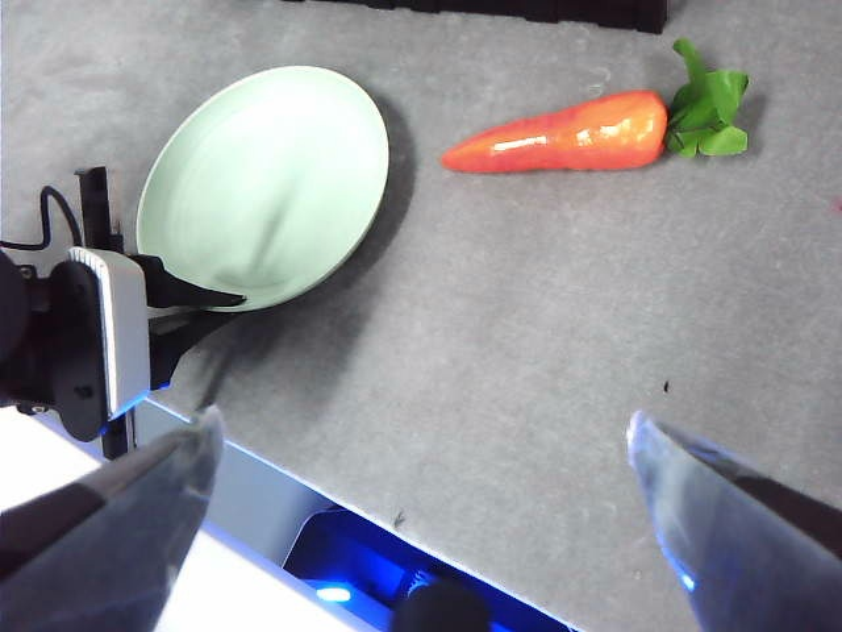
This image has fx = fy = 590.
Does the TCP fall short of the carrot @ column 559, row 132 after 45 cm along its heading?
Nope
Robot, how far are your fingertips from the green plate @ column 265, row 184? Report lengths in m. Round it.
0.36
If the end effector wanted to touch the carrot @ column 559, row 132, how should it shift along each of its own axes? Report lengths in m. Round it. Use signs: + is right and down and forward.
(+0.08, -0.05, +0.25)
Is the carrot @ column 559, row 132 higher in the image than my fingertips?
Yep
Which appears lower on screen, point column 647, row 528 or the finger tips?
Point column 647, row 528
